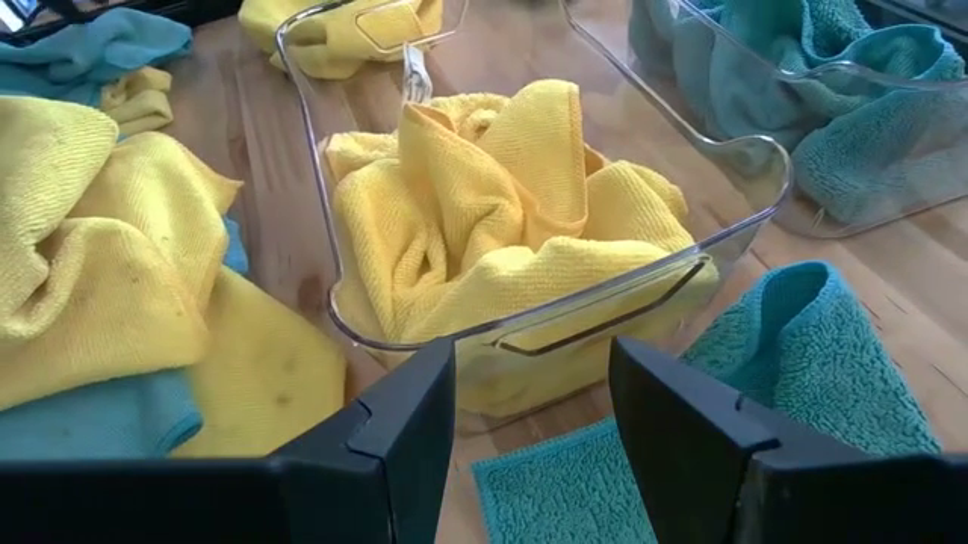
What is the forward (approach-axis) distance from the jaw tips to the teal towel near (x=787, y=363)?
About 80 millimetres.
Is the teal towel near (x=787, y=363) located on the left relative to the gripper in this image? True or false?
False
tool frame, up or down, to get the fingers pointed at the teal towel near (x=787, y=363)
Down.
